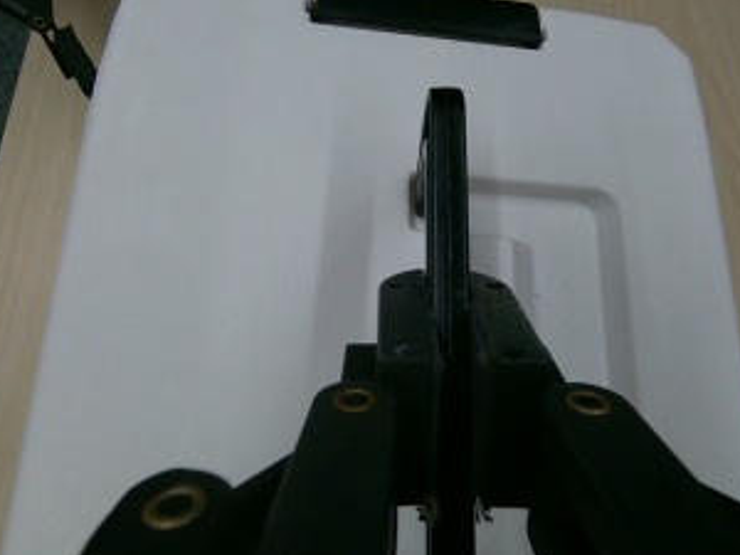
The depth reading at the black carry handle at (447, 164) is 0.091 m.
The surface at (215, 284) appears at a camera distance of 0.114 m.
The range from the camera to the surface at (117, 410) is 0.099 m.
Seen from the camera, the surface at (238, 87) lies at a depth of 0.136 m.
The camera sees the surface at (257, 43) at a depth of 0.142 m.
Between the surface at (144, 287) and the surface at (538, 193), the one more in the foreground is the surface at (144, 287).
